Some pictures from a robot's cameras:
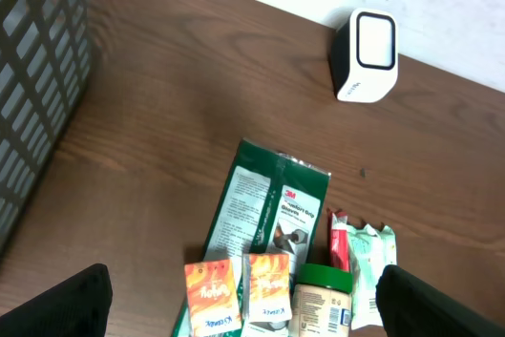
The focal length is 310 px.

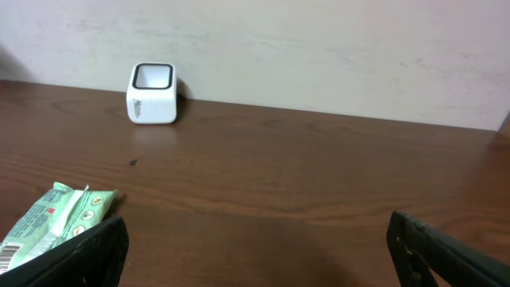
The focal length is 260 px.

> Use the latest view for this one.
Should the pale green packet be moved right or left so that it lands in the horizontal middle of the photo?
right
